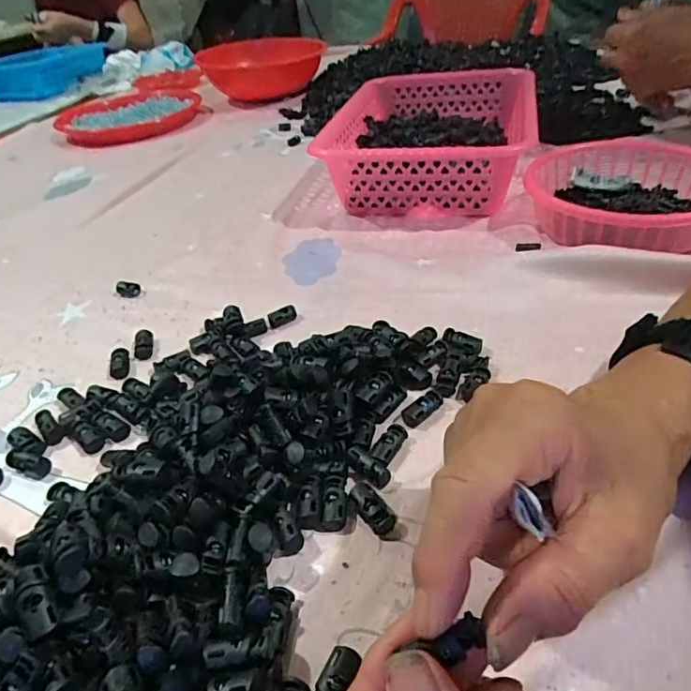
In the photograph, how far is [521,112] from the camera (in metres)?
0.631

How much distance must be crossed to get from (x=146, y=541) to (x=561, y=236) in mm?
387

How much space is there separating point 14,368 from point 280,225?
276 millimetres

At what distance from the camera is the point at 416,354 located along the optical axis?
1.164 ft

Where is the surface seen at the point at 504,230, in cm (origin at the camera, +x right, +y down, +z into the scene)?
(14.8, -10.7, 48.8)

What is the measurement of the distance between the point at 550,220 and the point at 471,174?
0.290ft

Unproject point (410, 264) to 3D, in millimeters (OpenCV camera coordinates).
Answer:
(56, -70, 459)

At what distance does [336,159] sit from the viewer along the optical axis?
506mm

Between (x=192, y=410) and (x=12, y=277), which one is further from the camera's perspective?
(x=12, y=277)

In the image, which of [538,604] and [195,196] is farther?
[195,196]

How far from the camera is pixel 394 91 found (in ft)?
2.292

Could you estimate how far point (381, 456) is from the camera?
29.6 cm

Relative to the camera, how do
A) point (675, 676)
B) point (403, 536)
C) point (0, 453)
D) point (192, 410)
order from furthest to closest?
point (0, 453) > point (192, 410) > point (403, 536) > point (675, 676)

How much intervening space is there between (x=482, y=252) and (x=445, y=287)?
60mm

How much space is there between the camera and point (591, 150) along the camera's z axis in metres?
0.510

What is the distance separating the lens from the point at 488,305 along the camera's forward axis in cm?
40.1

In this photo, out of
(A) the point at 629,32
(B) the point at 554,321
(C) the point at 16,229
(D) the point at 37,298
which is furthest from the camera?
(C) the point at 16,229

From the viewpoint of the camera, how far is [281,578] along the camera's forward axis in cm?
25.5

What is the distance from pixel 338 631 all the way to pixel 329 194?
47.8 centimetres

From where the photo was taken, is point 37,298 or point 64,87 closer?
point 37,298

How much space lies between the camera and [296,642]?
22.9cm

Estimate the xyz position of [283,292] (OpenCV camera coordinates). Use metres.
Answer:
(-0.053, -0.046, 0.452)

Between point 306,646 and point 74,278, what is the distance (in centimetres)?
42.0
